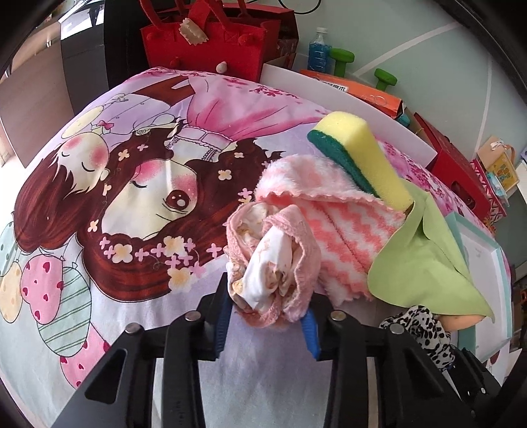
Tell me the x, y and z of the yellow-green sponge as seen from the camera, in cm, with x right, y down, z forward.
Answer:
(5.1, -5.8, 11.3)
